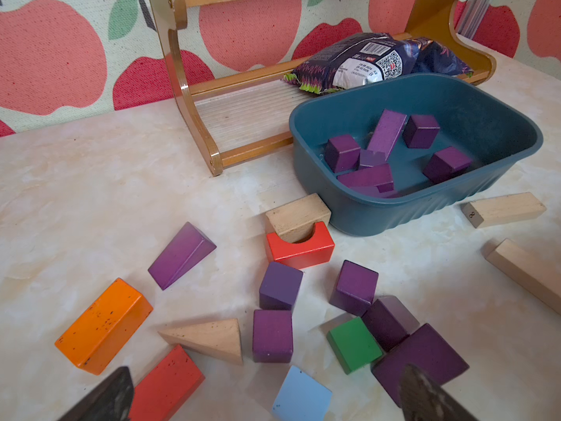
1. In the frame, are the jaws right or left of the small wood block at x=93, y=339?
right
2. Taking the small wood block at x=93, y=339 as the reference point, is the purple cube at x=271, y=331 to the right or to the left in the picture?
right
3. which direction does the shallow teal plastic storage bin at x=482, y=127 need to be dragged to reach the green block at x=354, y=346, right or left?
left
4. In the photo, compared with the shallow teal plastic storage bin at x=482, y=127, is the green block at x=354, y=346 down or up?
down
5. To reach the shallow teal plastic storage bin at x=482, y=127, which is stationary, would the small wood block at x=93, y=339 move closer to the camera or farther from the camera?
farther
6. The purple cube at x=271, y=331 doesn't move, so does the shallow teal plastic storage bin at x=482, y=127 have to travel farther from the camera or closer to the camera to get to it?
closer
